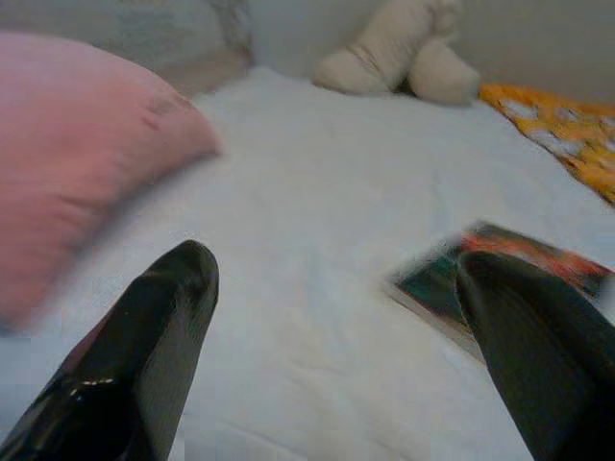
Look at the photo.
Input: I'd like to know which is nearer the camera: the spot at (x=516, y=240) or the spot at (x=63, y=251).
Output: the spot at (x=63, y=251)
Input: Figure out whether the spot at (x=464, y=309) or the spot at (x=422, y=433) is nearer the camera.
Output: the spot at (x=464, y=309)
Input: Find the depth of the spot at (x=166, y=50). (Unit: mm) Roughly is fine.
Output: about 809 millimetres
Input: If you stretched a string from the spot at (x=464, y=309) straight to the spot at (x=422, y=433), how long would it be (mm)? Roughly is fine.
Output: about 200 millimetres
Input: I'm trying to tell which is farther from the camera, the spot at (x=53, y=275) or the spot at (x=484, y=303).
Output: the spot at (x=53, y=275)
